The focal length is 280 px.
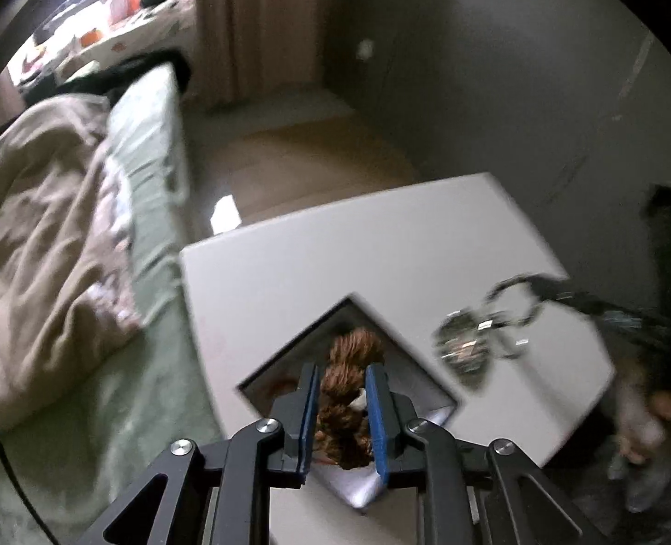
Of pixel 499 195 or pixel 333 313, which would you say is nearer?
pixel 333 313

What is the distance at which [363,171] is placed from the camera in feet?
3.43

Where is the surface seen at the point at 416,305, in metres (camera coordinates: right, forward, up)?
(0.078, 0.264, -0.031)

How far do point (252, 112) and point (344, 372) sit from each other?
1506 mm

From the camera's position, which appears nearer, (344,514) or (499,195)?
(344,514)

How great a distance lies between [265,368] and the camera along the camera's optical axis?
171 millimetres

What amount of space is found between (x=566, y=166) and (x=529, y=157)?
11.6 cm

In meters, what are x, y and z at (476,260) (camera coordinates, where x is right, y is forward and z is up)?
(0.162, 0.299, 0.016)

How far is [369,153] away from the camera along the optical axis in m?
1.11

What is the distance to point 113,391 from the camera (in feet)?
0.62

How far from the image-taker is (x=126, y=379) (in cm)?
19.9

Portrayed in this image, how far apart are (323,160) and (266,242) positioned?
2.895 feet

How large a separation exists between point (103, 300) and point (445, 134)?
100.1 centimetres

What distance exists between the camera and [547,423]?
200 millimetres

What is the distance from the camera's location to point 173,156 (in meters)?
0.49

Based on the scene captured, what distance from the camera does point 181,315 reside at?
0.25 metres

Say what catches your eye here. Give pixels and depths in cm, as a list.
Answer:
- white table (338, 264): 28.0 cm
- open box (430, 384): 18.0 cm
- fuzzy brown braid (344, 410): 10.4 cm

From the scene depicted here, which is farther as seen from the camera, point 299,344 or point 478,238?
point 478,238
